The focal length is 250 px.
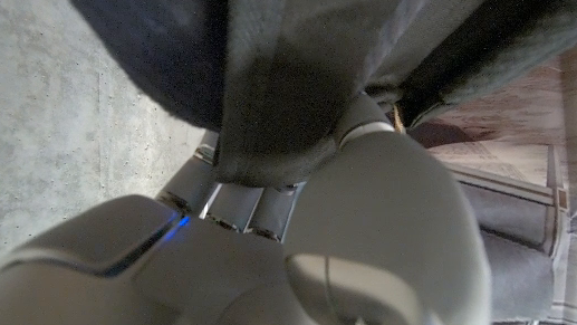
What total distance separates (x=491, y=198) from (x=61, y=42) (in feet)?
1.87

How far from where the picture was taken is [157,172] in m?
0.47

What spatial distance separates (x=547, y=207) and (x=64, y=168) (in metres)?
0.60

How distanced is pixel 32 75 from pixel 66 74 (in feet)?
0.12

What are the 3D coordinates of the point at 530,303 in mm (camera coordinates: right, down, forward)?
(306, 164, 297)

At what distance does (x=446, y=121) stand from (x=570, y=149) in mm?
138

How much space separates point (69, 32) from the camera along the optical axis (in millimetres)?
314

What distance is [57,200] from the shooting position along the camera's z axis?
303mm

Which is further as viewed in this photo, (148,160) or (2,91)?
(148,160)

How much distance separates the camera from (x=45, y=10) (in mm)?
290

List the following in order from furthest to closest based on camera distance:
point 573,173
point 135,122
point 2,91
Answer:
point 135,122, point 573,173, point 2,91

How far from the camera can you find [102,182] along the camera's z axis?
0.36 meters

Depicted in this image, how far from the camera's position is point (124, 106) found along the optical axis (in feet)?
1.29

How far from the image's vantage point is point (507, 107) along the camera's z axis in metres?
0.33

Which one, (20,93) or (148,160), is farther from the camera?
(148,160)

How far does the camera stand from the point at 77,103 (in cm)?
32.5

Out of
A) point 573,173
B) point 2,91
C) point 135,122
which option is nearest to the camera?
point 2,91

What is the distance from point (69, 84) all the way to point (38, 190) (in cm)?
12.2

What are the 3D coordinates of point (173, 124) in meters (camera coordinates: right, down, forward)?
(-0.229, -0.069, 0.506)

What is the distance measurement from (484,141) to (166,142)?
52.9cm

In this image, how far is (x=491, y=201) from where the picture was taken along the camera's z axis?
325mm

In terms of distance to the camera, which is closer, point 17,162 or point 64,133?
point 17,162

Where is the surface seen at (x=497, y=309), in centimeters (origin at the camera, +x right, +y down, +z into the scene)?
(27.5, 17.9, 31.0)
